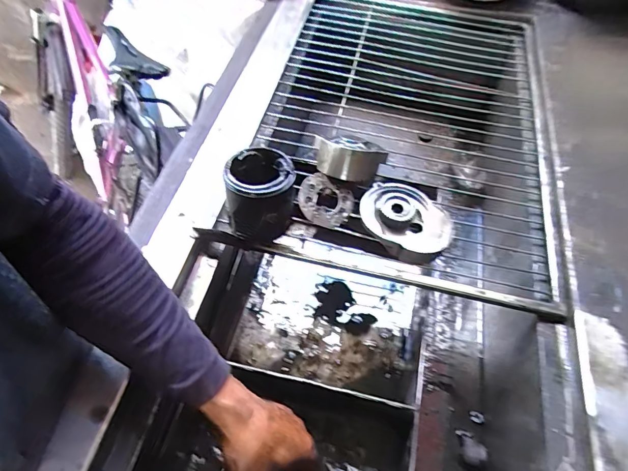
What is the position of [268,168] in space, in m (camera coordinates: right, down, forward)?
(-0.052, -0.078, 0.471)

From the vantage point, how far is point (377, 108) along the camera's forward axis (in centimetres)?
64.3

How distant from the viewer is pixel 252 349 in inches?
24.13

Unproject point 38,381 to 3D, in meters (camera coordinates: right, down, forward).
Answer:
(-0.225, 0.119, 0.331)

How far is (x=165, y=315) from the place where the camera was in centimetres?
35.8

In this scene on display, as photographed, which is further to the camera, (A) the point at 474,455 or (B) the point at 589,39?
(B) the point at 589,39

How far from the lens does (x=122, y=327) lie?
1.118ft

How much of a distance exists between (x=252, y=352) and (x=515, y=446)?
1.183 feet

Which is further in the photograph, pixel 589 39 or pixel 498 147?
pixel 589 39

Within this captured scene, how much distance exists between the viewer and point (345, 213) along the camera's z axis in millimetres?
514

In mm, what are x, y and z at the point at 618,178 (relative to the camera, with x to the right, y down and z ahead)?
(397, -75, 529)

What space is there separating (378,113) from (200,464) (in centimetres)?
56.3

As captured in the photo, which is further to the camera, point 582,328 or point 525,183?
point 525,183

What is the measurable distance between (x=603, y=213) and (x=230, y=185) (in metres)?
0.457

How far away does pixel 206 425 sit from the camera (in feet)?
1.807

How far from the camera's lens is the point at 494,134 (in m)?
0.621

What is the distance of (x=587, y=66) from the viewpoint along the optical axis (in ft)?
2.251

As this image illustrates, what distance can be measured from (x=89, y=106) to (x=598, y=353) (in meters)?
1.440

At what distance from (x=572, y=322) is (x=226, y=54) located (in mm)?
926

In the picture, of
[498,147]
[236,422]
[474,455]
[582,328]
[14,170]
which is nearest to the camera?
[14,170]

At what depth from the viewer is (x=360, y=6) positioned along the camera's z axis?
0.786 m

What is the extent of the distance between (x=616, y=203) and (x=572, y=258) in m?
0.108

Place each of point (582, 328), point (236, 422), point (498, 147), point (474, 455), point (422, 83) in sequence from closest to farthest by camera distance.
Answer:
point (236, 422) < point (582, 328) < point (474, 455) < point (498, 147) < point (422, 83)
